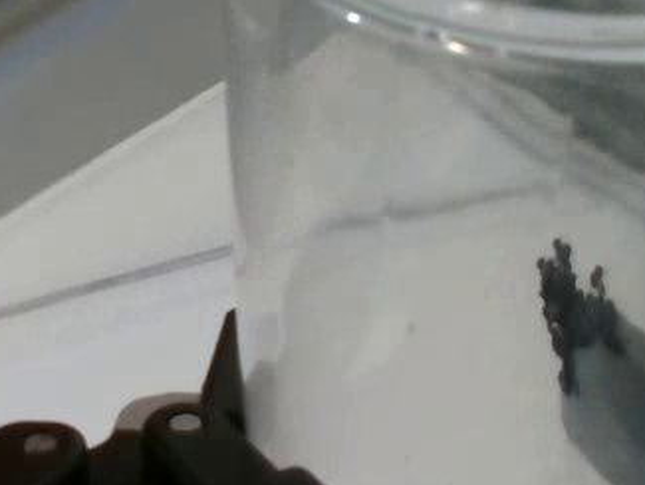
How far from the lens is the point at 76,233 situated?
2.779 ft

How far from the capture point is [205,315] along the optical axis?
0.76 m

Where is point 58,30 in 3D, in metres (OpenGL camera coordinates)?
(-0.233, 0.188, -1.040)

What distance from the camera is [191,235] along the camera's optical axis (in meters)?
0.81

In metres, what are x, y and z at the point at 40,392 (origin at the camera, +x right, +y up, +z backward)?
(-0.179, -0.096, -0.758)

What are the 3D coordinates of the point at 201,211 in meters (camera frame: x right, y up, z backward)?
(-0.083, 0.021, -0.822)

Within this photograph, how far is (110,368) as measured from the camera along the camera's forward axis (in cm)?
75.6

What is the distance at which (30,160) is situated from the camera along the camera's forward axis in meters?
0.93

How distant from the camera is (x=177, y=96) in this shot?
917mm

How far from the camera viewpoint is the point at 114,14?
3.362ft

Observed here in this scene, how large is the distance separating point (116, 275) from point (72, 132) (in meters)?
0.18

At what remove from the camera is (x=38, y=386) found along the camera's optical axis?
0.76 meters

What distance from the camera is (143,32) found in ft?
3.25
